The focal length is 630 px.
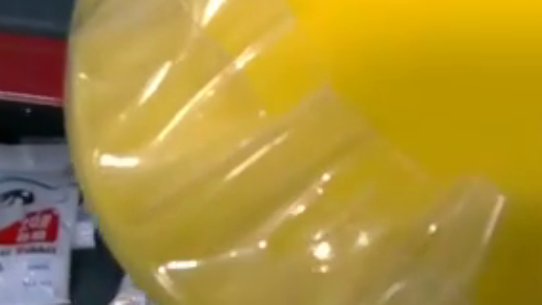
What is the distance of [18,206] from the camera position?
0.789m

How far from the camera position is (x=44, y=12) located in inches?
16.35

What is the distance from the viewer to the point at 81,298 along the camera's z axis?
0.750 m

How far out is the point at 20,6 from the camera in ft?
1.374

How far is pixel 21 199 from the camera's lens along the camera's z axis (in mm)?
794

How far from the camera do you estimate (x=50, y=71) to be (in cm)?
40.5

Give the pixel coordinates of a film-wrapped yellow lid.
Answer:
[491,134]

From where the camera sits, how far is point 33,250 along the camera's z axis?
2.492 ft
